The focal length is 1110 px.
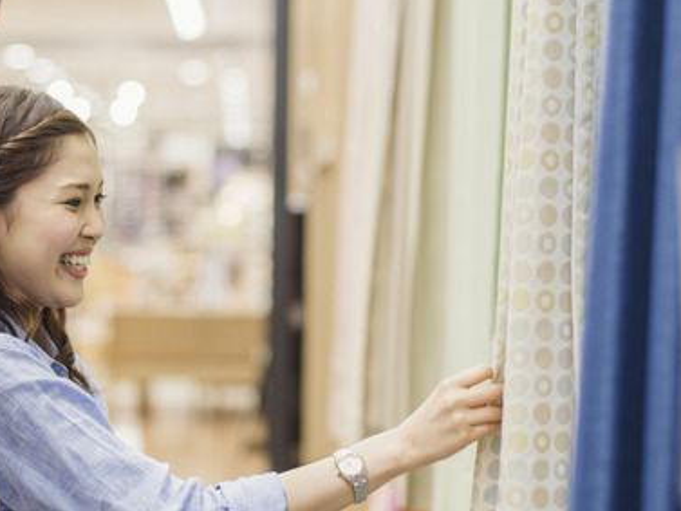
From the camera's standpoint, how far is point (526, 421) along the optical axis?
4.40 feet

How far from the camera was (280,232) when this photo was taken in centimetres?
434

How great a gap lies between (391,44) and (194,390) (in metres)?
9.62

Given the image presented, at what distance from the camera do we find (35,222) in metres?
1.48

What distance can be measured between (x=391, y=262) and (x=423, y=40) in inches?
21.7

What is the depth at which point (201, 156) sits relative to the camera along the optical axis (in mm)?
16409

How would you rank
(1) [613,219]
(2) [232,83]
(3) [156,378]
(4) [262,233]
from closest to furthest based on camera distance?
1. (1) [613,219]
2. (3) [156,378]
3. (4) [262,233]
4. (2) [232,83]

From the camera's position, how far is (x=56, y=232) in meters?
1.48

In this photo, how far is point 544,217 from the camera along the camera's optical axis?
1.35 metres

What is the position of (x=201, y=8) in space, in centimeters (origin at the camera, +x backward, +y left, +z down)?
(-1160, 146, -260)

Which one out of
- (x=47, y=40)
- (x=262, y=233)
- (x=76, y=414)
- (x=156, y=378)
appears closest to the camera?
(x=76, y=414)

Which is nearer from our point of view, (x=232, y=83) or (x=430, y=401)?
(x=430, y=401)

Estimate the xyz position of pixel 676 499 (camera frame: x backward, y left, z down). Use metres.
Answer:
(-1.01, -0.30, 0.22)

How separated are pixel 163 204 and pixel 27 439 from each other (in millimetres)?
14326

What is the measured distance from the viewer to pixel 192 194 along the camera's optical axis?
612 inches

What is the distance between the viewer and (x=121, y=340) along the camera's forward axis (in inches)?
369

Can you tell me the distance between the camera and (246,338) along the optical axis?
31.2 ft

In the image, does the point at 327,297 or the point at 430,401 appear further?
the point at 327,297

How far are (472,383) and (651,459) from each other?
46cm

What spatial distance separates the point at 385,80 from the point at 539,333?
1.30 m

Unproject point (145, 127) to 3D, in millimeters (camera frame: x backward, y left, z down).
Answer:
(-18879, 3337, -2193)

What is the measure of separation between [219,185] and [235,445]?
7.06m

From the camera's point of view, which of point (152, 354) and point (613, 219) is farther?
point (152, 354)
